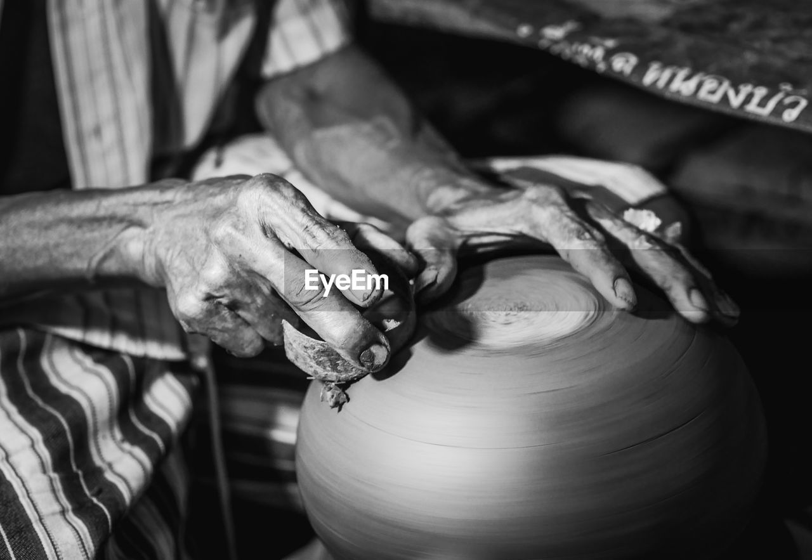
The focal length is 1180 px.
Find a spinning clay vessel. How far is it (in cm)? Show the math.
Location: (536, 432)
Edge pixels: (299, 451), (761, 412)
Apparent size = sqrt((761 - 299)^2 + (451 - 412)^2) = 464 px
Actual size ≈ 26.0 cm
Distance = focal length * actual size / apparent size = 1180 * 26.0 / 464 = 66.1 cm
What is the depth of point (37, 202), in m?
0.802
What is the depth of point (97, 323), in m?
0.863
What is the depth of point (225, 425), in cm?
95.8
